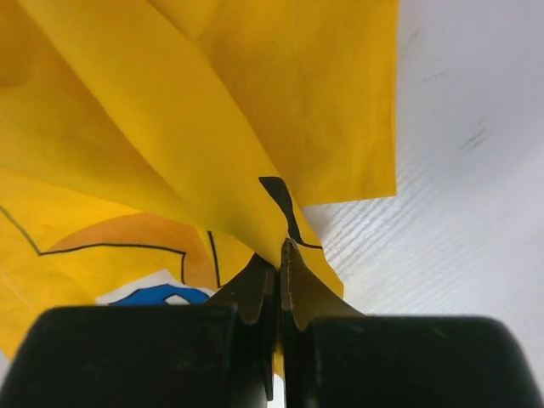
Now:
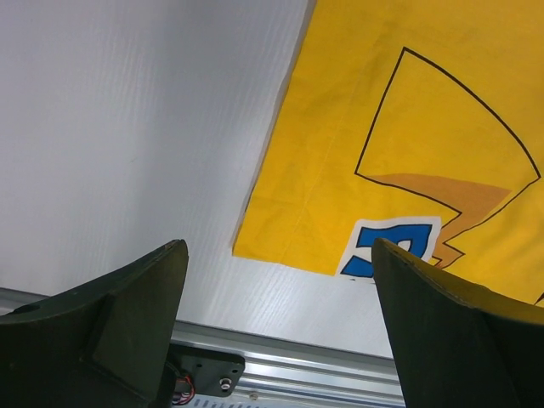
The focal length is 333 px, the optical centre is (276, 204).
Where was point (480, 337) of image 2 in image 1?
on the gripper
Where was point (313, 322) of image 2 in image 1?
out of view
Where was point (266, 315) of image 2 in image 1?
out of view
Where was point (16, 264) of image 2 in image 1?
out of view
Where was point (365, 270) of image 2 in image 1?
out of view
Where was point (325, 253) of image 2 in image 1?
out of view
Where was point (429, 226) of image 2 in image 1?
out of view
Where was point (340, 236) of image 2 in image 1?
out of view
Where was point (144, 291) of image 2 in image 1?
on the gripper
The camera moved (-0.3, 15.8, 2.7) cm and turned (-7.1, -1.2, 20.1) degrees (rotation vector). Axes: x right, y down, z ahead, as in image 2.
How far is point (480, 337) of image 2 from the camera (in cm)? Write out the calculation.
Match in image 1: it moves with the camera, so can't triangulate
Depth by eye ≈ 6.8 cm
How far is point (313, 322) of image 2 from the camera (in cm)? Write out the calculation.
Match in image 1: out of view, so can't triangulate
Depth by eye ≈ 34.7 cm
